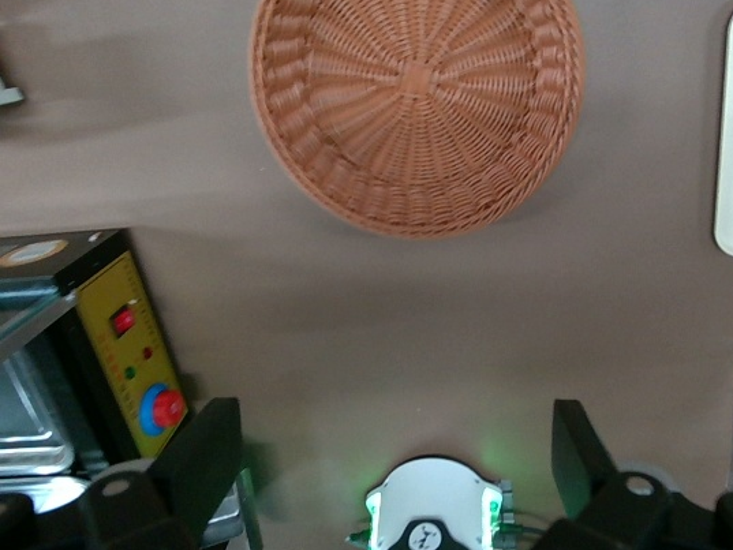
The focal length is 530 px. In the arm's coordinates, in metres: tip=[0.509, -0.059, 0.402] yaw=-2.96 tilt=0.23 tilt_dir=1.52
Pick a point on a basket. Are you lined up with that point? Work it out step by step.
Basket: pixel (417, 40)
Where the gripper would land: (445, 142)
Gap right in the image ~ -0.025 m
Gap up in the image ~ 0.095 m
Image right, in the arm's axes = (cos(yaw), sin(yaw)) = (cos(-2.96), sin(-2.96)) = (-0.984, -0.181)
Image up, in the arm's axes = (-sin(yaw), cos(yaw)) = (0.181, -0.984)
Move = gap right * image right + gap up * image up = -0.025 * (-0.984, -0.181) + 0.095 * (0.181, -0.984) = (0.042, -0.089) m
Target = tip + move = (0.509, -0.059) + (0.042, -0.089) = (0.551, -0.148) m
Length of the move = sqrt(0.042**2 + (-0.089)**2) = 0.098 m
Lined up (within 0.02 m)? 0.098 >= 0.02, so no
